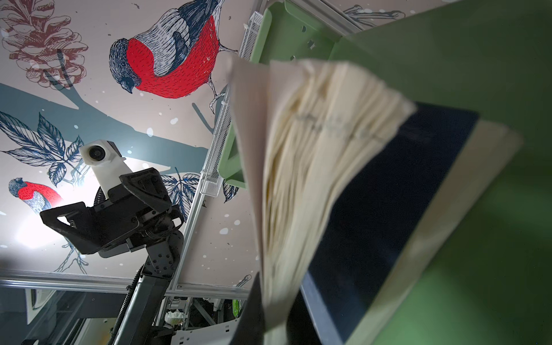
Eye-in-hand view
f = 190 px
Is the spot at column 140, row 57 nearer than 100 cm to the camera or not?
Yes
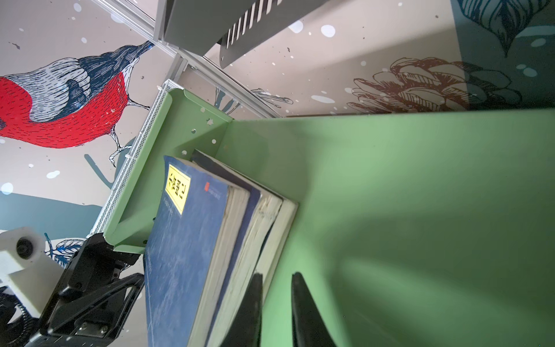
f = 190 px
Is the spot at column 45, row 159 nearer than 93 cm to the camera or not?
Yes
